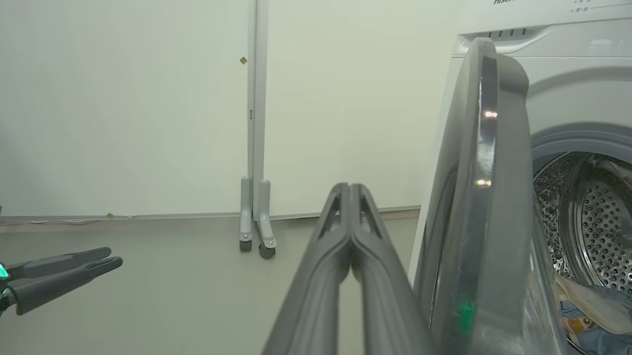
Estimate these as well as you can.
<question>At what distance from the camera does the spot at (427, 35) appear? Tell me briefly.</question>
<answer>91.5 centimetres.</answer>
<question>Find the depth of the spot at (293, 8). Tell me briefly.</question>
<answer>I'd estimate 88.4 centimetres.</answer>
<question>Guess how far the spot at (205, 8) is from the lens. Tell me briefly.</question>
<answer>It's about 87.5 centimetres away.</answer>
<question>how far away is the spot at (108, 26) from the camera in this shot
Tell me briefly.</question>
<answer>Roughly 86.2 centimetres.</answer>
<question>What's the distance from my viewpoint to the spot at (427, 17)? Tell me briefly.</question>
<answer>That's 89.8 centimetres.</answer>
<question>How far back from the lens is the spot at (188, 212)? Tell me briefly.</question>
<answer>109.1 centimetres from the camera.</answer>
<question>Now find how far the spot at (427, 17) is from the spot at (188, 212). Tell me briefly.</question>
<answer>The distance is about 101.5 centimetres.</answer>
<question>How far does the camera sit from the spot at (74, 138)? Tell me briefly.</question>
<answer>95.9 centimetres, roughly.</answer>
